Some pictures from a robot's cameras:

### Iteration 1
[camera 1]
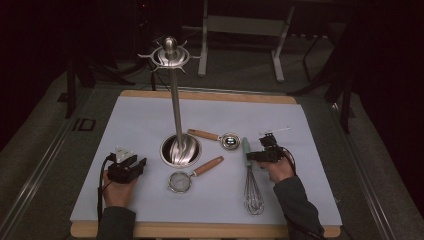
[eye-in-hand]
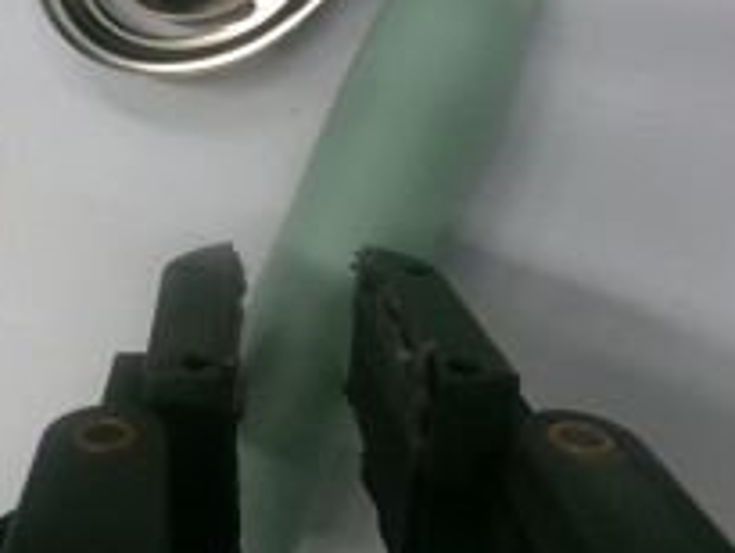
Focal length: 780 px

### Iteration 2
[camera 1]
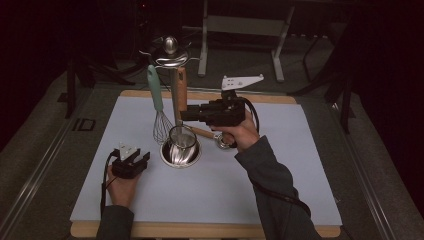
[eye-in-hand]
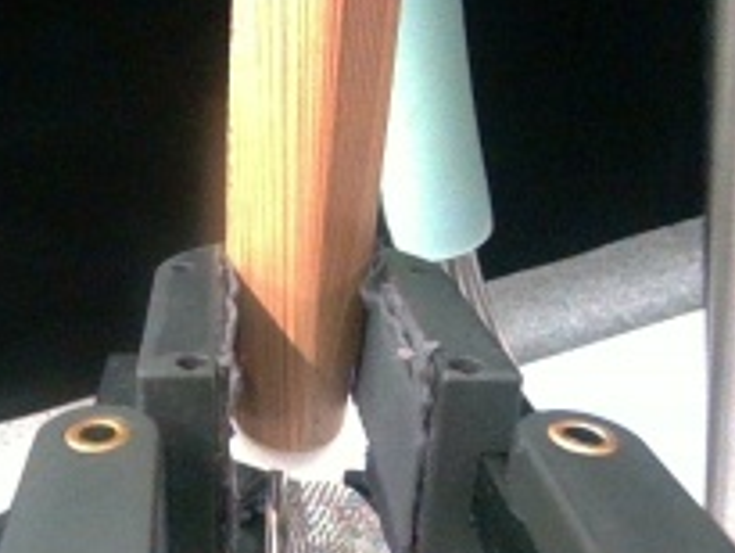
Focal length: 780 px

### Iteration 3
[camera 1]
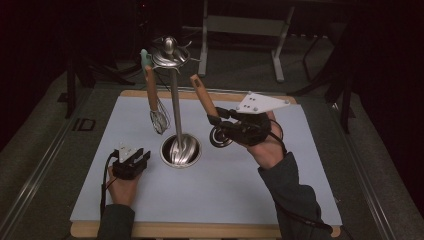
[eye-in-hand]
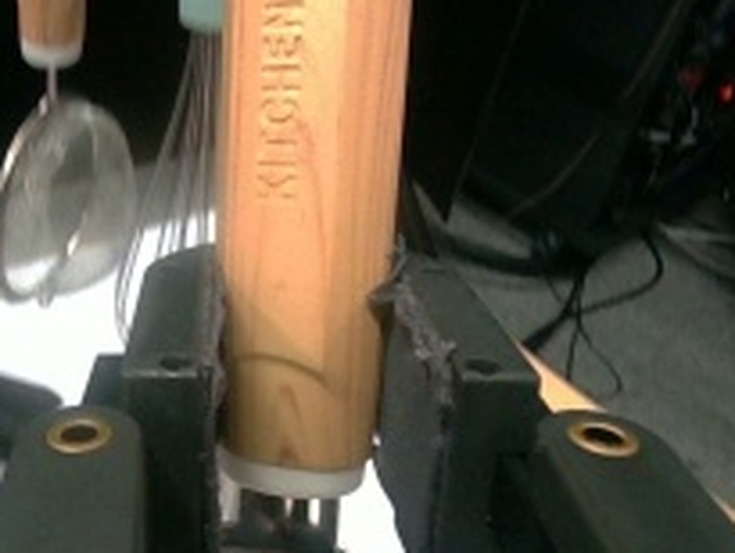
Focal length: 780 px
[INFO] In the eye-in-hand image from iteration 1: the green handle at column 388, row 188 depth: 11.3 cm.
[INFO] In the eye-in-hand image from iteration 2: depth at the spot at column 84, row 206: 118.1 cm.
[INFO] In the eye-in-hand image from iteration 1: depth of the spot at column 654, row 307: 13.4 cm.
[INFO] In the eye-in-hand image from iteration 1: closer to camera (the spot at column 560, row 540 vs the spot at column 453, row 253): The spot at column 560, row 540.
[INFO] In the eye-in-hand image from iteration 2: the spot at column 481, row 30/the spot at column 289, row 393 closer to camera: The spot at column 289, row 393.
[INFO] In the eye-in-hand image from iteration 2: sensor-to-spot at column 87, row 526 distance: 5.7 cm.
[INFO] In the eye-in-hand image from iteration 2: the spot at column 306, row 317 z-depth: 9.9 cm.
